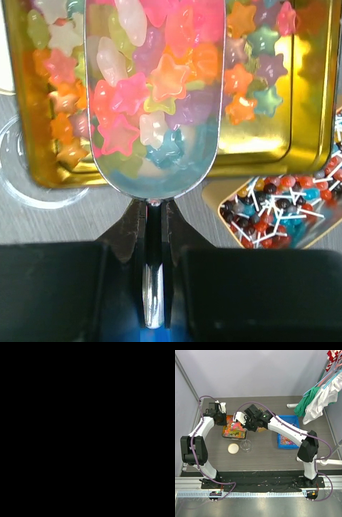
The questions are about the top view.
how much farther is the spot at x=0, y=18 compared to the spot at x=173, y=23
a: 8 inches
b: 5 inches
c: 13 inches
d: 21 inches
b
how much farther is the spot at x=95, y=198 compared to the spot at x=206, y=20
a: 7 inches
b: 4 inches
a
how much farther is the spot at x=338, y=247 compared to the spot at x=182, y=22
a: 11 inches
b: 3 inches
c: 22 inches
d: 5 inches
a
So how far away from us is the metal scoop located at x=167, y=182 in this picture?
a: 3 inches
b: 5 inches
b
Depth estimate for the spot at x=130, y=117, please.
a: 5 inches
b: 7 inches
a
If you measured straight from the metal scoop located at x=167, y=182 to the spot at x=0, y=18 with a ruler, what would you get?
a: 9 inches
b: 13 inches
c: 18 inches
a
